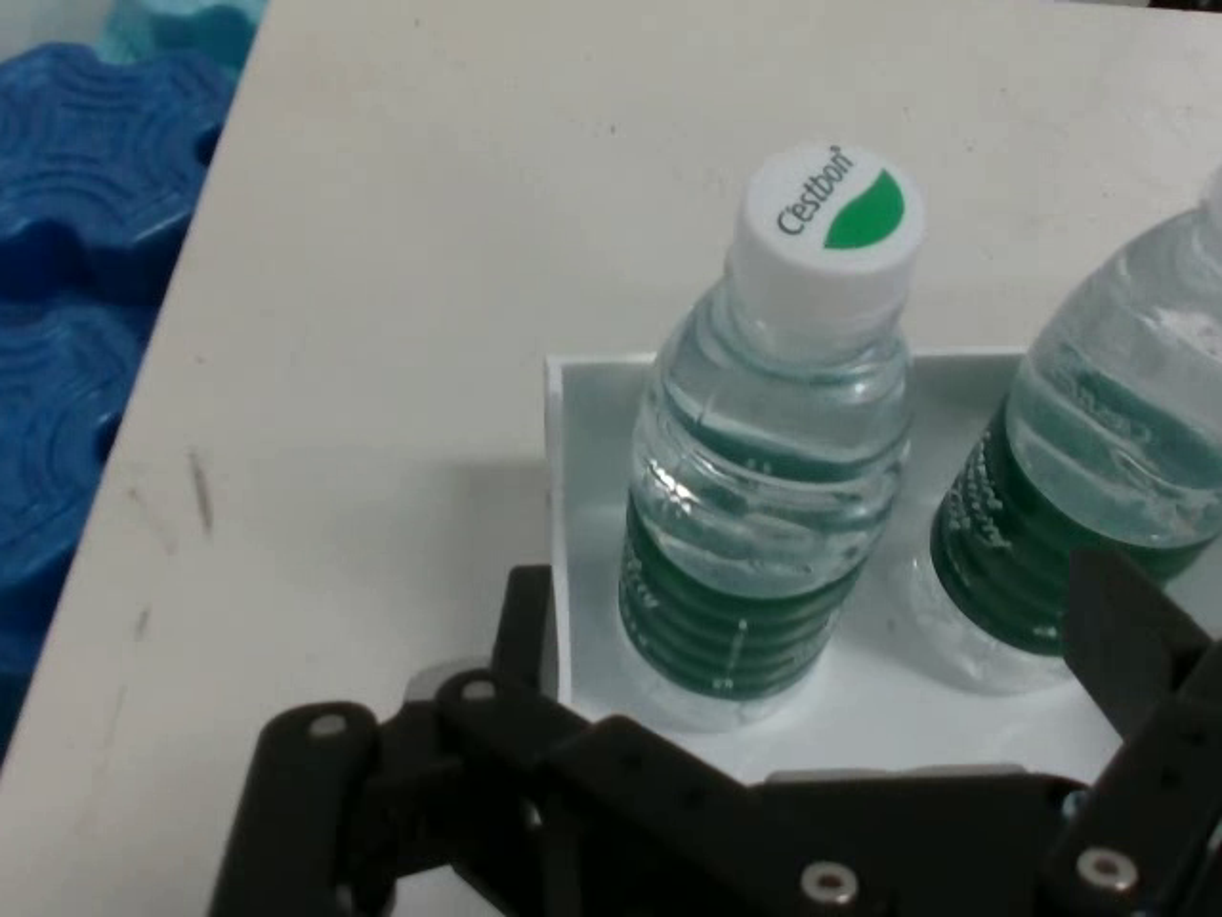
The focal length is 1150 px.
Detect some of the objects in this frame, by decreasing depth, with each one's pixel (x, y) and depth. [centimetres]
blue plastic mat: [104, 167], 49.4 cm
white plastic tray: [877, 698], 34.2 cm
clear plastic water bottle: [1108, 432], 24.8 cm
clear plastic water bottle: [770, 442], 22.1 cm

